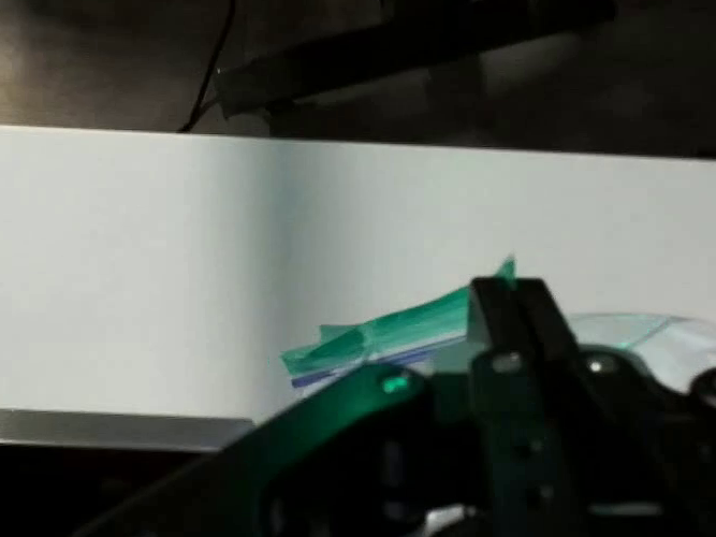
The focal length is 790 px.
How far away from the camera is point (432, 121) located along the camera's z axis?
1.28 metres

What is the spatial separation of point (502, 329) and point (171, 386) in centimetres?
31.7

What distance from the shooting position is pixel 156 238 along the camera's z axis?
43.2 cm

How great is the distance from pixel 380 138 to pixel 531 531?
3.971 feet

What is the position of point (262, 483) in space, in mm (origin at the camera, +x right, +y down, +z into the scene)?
(-12, 27, 98)

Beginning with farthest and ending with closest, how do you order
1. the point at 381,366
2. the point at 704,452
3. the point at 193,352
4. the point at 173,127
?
1. the point at 173,127
2. the point at 193,352
3. the point at 381,366
4. the point at 704,452

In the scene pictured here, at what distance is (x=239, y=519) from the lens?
93 millimetres

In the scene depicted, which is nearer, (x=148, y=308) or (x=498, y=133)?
(x=148, y=308)

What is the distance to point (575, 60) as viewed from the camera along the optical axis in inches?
51.02

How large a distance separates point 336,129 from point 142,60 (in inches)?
13.01

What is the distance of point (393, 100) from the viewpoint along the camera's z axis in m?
1.28

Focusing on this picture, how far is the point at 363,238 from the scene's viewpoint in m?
0.43

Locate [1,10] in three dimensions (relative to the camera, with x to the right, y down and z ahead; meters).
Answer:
(-0.578, -0.419, 1.269)

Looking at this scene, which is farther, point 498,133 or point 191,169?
point 498,133

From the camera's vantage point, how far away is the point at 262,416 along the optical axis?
1.406 ft

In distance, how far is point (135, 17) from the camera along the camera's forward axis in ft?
4.16

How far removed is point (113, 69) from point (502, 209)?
3.250 feet

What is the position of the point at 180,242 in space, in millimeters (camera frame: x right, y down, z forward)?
(-97, -15, 432)

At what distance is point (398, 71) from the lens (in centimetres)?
117.8

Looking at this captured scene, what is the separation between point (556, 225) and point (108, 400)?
0.26 meters

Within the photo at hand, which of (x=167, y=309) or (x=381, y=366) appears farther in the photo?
(x=167, y=309)

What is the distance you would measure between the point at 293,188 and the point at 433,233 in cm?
8.1

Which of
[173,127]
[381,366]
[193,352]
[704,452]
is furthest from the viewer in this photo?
[173,127]
